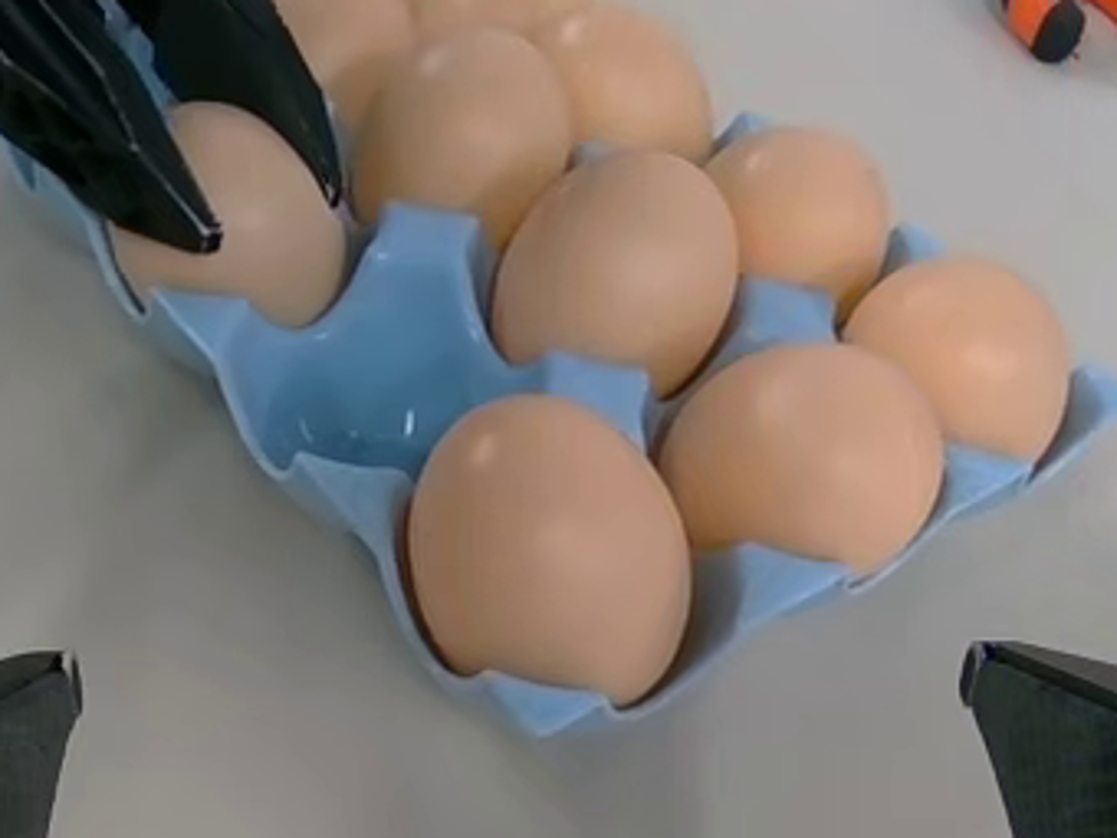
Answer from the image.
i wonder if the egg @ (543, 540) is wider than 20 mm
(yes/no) Yes
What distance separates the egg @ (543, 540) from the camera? 18.2 cm
